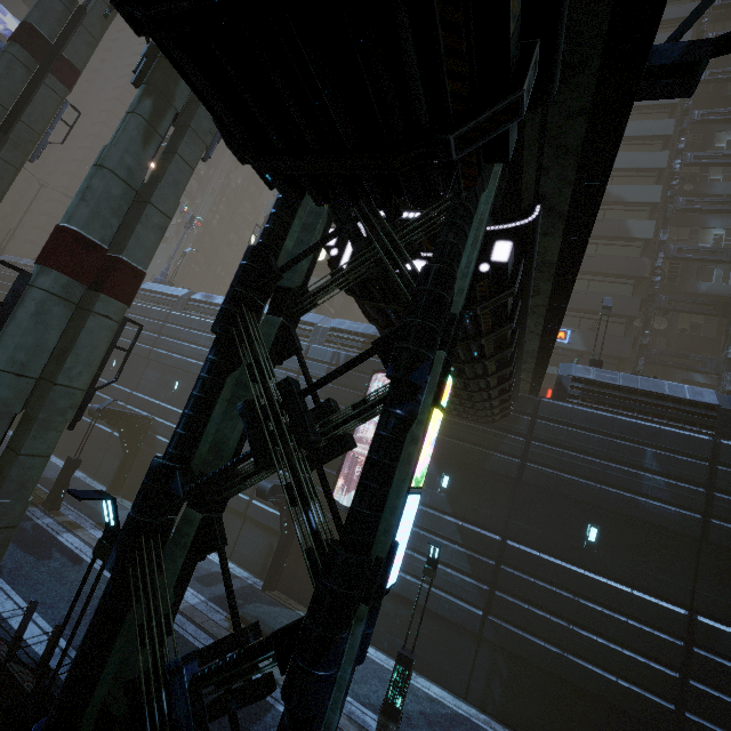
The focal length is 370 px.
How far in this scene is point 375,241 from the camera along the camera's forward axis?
4.39 metres

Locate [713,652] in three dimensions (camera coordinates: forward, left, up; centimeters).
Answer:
(1179, -1122, -927)

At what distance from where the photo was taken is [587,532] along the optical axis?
1387 centimetres

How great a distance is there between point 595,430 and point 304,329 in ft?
51.3

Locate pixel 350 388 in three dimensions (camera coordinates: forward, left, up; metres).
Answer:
(19.20, 0.81, -1.23)

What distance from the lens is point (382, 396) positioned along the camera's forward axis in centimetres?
484

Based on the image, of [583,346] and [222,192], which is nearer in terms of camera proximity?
[583,346]

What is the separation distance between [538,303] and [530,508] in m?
9.77

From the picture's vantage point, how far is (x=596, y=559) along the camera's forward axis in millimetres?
13539

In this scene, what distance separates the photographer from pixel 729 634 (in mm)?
11641

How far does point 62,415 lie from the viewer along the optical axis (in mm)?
9430

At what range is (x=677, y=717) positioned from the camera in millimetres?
11625

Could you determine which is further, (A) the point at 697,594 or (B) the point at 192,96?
(A) the point at 697,594

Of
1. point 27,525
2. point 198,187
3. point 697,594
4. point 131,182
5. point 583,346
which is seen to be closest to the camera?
point 131,182

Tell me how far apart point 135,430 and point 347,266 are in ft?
71.7

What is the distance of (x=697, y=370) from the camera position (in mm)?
23094

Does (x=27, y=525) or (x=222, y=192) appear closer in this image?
(x=27, y=525)

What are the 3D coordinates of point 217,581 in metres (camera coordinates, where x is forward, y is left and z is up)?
(16.02, 6.48, -9.48)

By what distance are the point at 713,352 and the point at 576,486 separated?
20.8m

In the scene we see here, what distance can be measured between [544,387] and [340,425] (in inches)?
1030

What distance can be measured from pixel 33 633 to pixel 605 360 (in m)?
29.8

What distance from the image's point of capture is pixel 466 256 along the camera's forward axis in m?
4.39

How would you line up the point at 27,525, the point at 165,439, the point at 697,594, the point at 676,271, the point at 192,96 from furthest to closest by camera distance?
the point at 676,271, the point at 165,439, the point at 27,525, the point at 697,594, the point at 192,96
